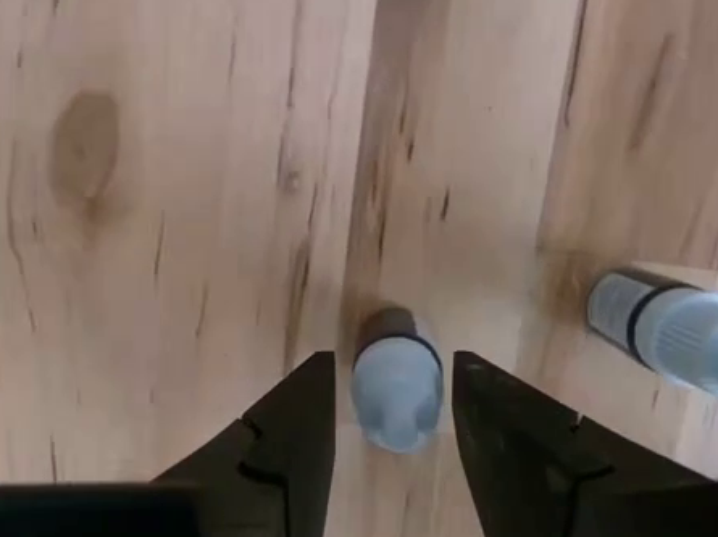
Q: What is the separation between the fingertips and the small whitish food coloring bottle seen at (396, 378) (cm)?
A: 1.3 cm
